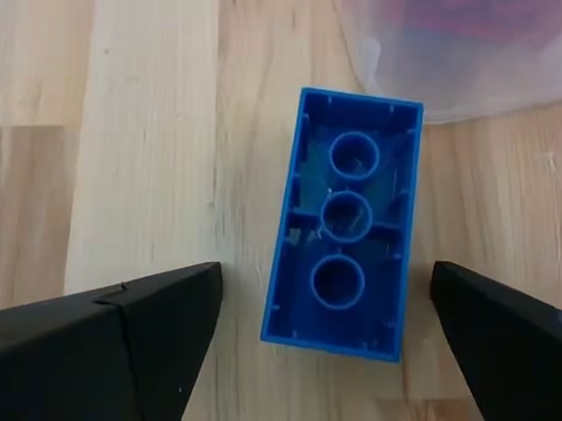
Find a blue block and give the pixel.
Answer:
(344, 222)

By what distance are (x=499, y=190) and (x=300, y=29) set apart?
0.08 meters

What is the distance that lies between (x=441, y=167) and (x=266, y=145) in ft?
0.18

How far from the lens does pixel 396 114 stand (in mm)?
95

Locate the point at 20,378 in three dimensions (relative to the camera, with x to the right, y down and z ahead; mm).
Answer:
(-27, 18, 40)

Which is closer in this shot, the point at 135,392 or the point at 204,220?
the point at 135,392

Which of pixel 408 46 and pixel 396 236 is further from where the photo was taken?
pixel 408 46

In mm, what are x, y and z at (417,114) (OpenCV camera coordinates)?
(34, -24, 92)

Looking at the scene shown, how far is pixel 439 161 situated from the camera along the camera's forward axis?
0.375 feet

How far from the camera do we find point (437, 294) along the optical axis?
102 millimetres

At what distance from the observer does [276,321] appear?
0.09m

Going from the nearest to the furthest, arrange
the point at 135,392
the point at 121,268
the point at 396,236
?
the point at 135,392
the point at 396,236
the point at 121,268

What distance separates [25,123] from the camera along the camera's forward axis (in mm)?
124

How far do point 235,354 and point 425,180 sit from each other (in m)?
0.07

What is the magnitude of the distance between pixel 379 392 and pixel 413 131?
70mm

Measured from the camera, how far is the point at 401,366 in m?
0.10

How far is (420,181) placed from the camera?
0.11m

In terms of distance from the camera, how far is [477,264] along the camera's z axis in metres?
0.11
